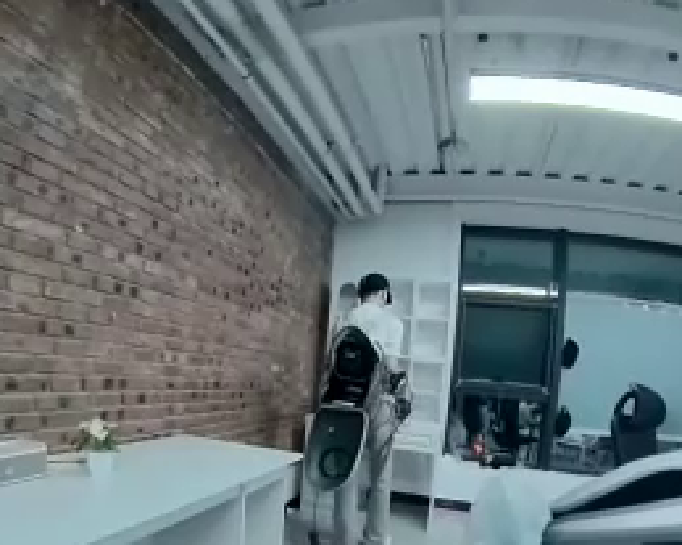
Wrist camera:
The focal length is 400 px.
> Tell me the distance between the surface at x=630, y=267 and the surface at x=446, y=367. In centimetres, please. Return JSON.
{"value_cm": 210.1}
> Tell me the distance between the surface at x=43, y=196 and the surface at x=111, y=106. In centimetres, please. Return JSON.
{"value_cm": 45.9}
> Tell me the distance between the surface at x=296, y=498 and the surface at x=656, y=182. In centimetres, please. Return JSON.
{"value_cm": 387.3}
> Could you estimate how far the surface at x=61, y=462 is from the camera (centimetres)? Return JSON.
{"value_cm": 87.2}
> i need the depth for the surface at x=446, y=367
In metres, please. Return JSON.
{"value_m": 2.927}
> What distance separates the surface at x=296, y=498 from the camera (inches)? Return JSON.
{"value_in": 101.8}
